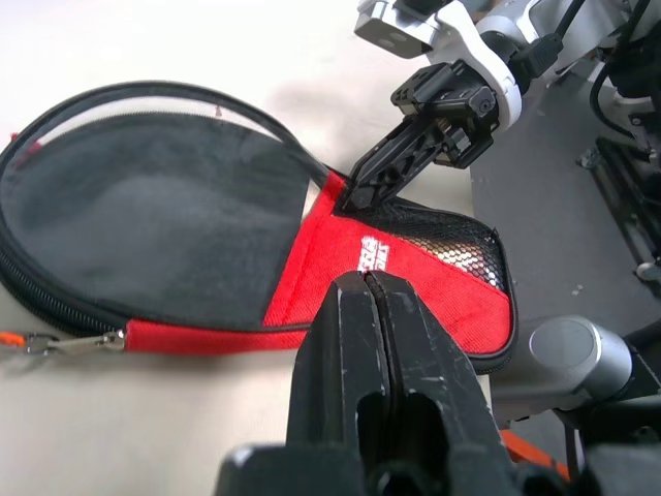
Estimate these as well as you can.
**Question:** For pixel [359, 313] and pixel [482, 260], which is farther from the camera?
Options: pixel [482, 260] | pixel [359, 313]
**Answer:** pixel [482, 260]

**Question:** In this picture, how far from the camera is pixel [399, 254]?
Options: 62.6 centimetres | 37.5 centimetres | 22.5 centimetres | 104.4 centimetres
**Answer:** 22.5 centimetres

**Question:** I'm wondering how far pixel [253, 363] is from pixel [604, 334].
Options: 21.2 centimetres | 13.7 centimetres | 8.8 centimetres | 33.0 centimetres
**Answer:** 33.0 centimetres

**Question:** Not the pixel distance, the real one: how far is pixel [399, 254] from pixel [608, 372]?
Options: 41.0 centimetres | 25.6 centimetres | 65.6 centimetres
**Answer:** 25.6 centimetres

**Question:** Would you say pixel [604, 334] sits under 20 centimetres away from the camera?
Options: No | Yes
**Answer:** No

**Question:** At what distance from the camera does pixel [608, 372] appear?
Options: 34.4 centimetres | 82.1 centimetres | 53.2 centimetres | 126.7 centimetres
**Answer:** 34.4 centimetres

**Question:** Which is further into the scene, pixel [253, 363] or pixel [297, 158]?
Options: pixel [253, 363] | pixel [297, 158]
**Answer:** pixel [297, 158]

